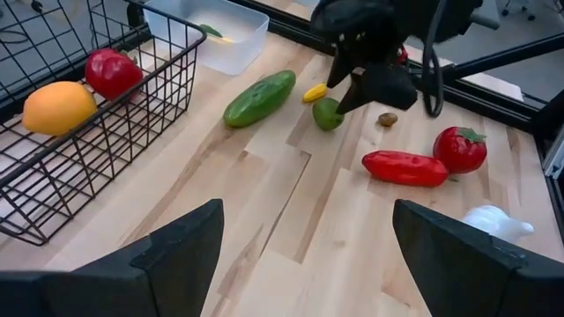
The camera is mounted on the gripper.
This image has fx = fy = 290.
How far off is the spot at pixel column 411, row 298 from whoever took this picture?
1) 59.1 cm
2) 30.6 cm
2)
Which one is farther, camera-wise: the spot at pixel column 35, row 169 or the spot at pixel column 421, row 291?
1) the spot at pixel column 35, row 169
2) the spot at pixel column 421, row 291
1)
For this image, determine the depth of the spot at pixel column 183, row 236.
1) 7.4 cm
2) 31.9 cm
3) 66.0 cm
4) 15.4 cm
1)
